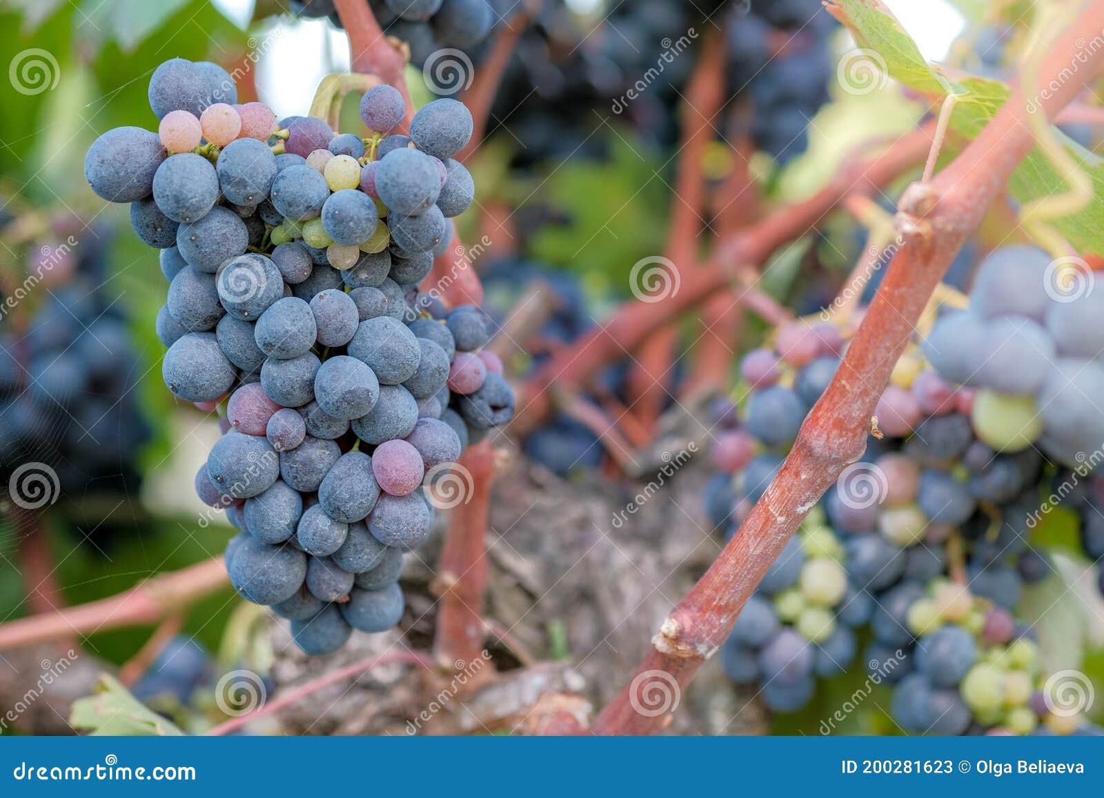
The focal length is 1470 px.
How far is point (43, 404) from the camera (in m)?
0.450
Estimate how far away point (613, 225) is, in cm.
58.3
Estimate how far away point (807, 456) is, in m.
0.285
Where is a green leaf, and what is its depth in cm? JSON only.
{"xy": [119, 713], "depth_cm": 33.8}
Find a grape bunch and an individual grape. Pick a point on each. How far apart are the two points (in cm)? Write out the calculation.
Grape bunch: pixel (310, 332), depth: about 28.5 cm
Individual grape: pixel (265, 572), depth: about 29.8 cm
Offset in the image plane: about 4.9 cm
Depth offset = 29.8 - 28.5 = 1.3 cm
Total distance = sqrt(offset in the image plane^2 + depth offset^2) = sqrt(4.9^2 + 1.3^2) = 5.1 cm
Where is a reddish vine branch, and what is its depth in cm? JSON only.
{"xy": [710, 279], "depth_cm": 46.1}
